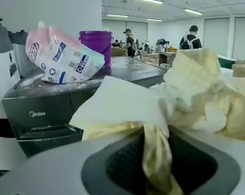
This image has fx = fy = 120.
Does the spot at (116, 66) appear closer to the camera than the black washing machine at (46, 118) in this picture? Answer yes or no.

No.

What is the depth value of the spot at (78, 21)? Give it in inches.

About 57.1 inches.

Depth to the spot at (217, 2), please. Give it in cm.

Depth: 239.9 centimetres.

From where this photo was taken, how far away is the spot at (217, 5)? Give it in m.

Maybe 2.655 metres.

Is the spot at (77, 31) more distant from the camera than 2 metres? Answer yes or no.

No.

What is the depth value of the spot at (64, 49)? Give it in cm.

About 36.1 centimetres from the camera.

